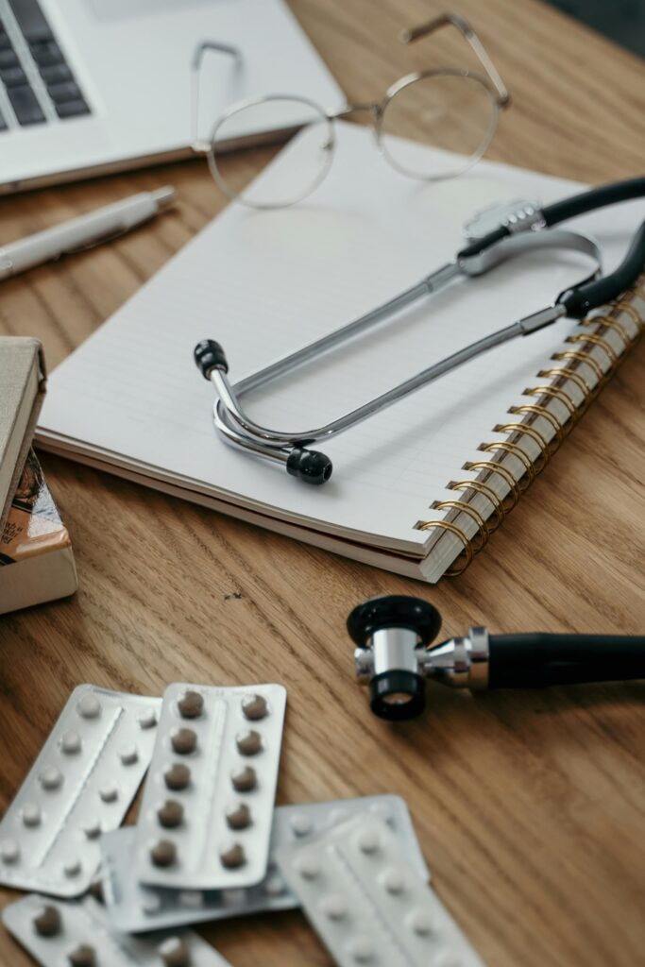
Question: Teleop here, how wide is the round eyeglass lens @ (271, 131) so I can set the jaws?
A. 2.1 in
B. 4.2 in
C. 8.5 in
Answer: A

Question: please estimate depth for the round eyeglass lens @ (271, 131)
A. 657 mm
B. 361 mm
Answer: A

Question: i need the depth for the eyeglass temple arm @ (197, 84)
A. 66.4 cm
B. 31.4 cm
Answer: A

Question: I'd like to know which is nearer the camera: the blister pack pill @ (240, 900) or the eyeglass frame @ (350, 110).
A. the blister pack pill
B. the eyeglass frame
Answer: A

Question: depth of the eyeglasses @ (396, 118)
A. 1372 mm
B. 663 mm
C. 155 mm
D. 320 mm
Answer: B

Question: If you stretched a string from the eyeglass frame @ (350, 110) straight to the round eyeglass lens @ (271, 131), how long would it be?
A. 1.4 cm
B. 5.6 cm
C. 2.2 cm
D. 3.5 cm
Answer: D

